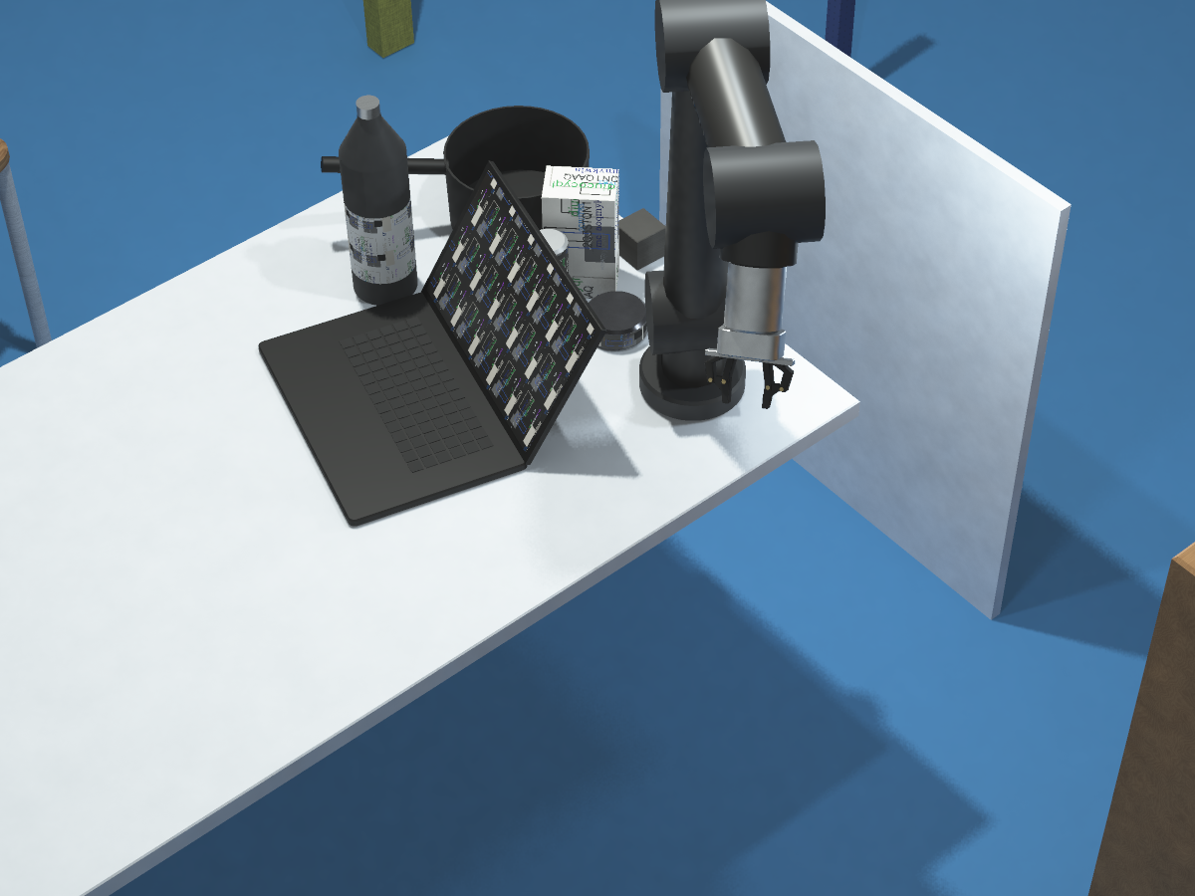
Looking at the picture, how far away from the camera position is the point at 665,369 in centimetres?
308.9

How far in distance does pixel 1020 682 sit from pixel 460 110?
1.680 meters

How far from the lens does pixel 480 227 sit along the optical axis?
3.144 metres

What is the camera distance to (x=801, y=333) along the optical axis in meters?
3.799

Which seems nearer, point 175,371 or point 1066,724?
point 175,371

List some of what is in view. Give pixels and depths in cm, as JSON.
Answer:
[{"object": "laptop", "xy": [442, 366], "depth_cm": 314.5}, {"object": "block", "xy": [641, 239], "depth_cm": 325.6}]

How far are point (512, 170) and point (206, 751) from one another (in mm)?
1068

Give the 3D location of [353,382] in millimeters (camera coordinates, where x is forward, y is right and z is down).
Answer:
(3127, -318, -85)

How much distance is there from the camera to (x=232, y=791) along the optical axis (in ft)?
8.843

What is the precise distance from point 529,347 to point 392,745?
839 millimetres

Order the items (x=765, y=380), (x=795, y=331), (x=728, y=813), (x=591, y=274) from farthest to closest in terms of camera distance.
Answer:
(x=795, y=331)
(x=728, y=813)
(x=591, y=274)
(x=765, y=380)

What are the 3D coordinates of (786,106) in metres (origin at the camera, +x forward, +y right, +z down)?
(3.534, 0.277, -0.503)

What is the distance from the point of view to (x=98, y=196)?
449.1 centimetres

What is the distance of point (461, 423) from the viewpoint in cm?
307.3

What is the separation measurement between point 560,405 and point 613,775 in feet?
2.624

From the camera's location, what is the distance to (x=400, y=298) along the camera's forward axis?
3245 mm

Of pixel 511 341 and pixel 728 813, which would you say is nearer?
pixel 511 341

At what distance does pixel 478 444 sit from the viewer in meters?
3.048
